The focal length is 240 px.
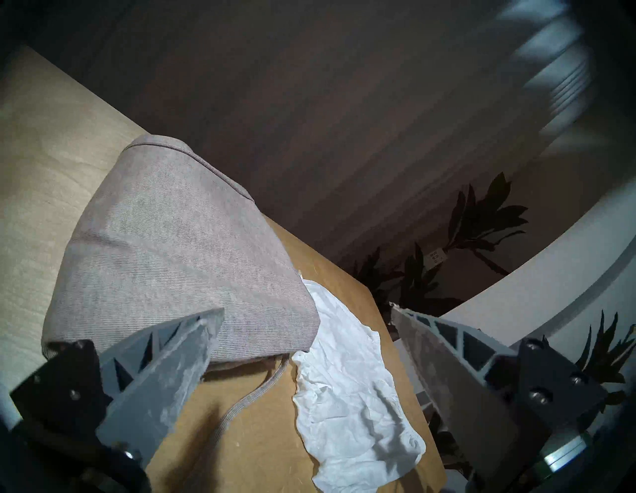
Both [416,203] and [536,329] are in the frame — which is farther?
[416,203]

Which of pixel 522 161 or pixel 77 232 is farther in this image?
pixel 522 161

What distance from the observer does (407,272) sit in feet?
4.197

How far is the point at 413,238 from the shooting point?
1524 mm

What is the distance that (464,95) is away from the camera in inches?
37.24

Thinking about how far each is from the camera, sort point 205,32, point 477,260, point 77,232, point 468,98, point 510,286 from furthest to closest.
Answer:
point 477,260 > point 468,98 > point 510,286 > point 205,32 > point 77,232

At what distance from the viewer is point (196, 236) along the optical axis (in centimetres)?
22.3

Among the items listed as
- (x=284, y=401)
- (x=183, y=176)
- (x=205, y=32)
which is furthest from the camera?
(x=205, y=32)

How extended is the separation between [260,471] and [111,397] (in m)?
0.221

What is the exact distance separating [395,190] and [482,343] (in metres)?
1.263

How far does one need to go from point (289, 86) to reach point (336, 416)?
94.2 centimetres

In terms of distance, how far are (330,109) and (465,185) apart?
93.3 cm

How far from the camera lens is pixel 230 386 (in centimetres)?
23.0

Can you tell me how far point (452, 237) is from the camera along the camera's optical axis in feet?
4.123

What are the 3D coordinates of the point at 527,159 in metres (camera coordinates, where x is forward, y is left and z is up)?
(1.281, -1.337, 0.532)

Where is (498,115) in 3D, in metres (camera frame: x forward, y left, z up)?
(1.042, -0.931, 0.651)

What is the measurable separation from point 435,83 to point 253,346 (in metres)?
1.160

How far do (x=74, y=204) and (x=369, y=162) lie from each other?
107.0cm

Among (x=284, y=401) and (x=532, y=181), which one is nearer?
(x=284, y=401)

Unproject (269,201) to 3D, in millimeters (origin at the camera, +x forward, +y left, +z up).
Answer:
(1110, 203, 203)

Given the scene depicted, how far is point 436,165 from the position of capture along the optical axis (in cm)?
117.8

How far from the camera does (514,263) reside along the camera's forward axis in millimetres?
1105

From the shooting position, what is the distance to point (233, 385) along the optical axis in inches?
9.18
